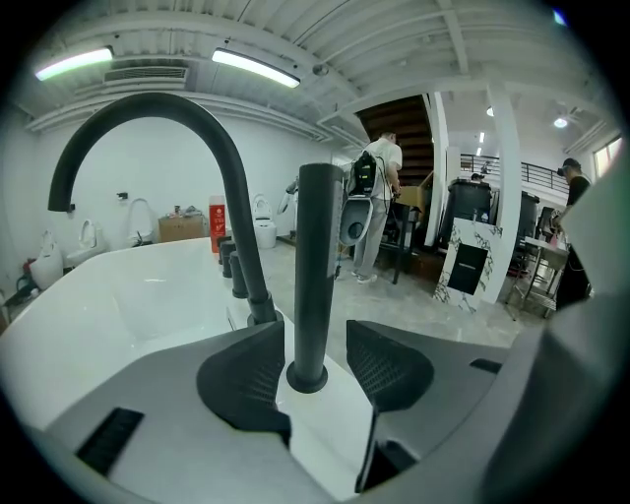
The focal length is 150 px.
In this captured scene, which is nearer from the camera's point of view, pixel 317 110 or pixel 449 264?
pixel 449 264

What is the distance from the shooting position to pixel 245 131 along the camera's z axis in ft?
9.09

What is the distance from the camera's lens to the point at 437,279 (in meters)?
1.94

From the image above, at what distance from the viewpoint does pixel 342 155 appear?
17.174 feet

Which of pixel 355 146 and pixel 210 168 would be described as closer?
pixel 210 168

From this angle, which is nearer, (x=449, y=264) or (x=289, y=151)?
(x=449, y=264)

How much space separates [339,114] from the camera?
9.739ft

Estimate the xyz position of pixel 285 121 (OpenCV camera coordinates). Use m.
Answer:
(-0.838, -3.111, 3.040)

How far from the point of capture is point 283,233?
4.17 m

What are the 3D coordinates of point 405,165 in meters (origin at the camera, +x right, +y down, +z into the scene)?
(2.514, -2.357, 3.725)

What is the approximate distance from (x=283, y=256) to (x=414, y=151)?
169.34 inches

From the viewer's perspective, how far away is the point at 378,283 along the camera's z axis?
1928 mm

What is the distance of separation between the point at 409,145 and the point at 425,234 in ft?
8.47

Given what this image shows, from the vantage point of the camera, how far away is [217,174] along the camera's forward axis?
262.8cm

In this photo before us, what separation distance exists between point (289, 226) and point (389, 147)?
3409 millimetres

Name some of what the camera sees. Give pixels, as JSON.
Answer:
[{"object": "black arched faucet spout", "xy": [148, 107]}]

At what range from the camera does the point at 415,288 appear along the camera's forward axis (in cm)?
177.1

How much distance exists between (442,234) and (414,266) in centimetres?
73.8
